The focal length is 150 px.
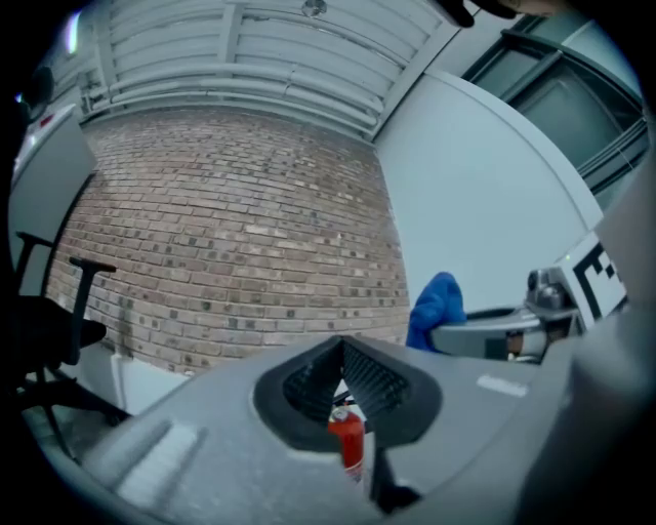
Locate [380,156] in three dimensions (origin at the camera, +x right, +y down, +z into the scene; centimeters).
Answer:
(50.9, -113.0, 144.6)

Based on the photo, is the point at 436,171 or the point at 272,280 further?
the point at 436,171

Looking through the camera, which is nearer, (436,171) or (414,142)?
(436,171)

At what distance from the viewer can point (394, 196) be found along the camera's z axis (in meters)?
1.230

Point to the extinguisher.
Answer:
(351, 442)

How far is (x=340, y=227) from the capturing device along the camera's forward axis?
93.6 cm

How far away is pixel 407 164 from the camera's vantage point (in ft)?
3.612

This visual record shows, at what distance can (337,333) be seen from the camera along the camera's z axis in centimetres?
71.4

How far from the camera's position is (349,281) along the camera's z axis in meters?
0.836

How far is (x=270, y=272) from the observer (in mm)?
688

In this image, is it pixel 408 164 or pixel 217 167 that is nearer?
pixel 217 167

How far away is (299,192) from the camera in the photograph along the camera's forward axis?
0.904 metres

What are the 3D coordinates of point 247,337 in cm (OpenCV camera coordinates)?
(-36.2, 32.7, 55.7)

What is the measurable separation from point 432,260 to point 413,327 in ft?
3.000

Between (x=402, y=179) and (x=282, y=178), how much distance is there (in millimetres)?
958

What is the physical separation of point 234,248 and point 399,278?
3.241ft

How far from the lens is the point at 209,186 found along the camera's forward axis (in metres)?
0.682

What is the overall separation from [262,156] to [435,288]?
1.214m
